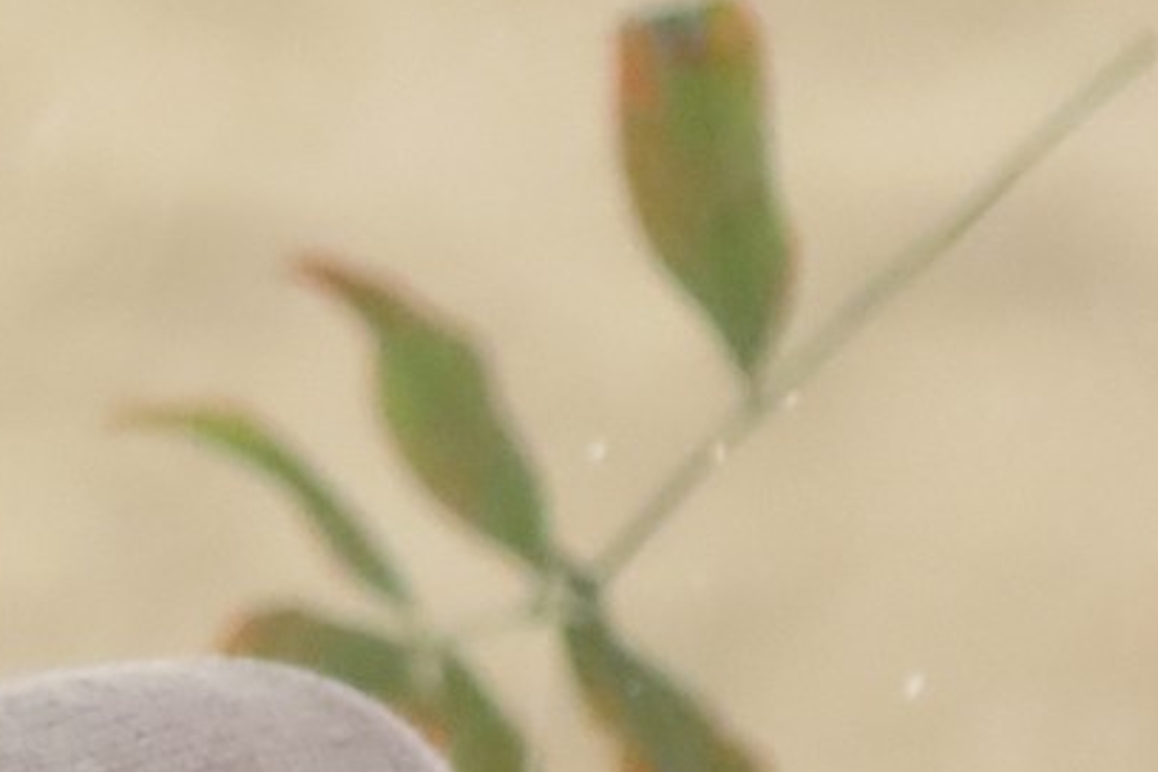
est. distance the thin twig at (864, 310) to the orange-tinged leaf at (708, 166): 4.8 cm
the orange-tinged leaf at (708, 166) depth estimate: 88.9 cm
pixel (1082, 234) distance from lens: 93.3 cm
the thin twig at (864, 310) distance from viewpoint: 92.4 cm
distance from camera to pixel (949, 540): 94.2 cm
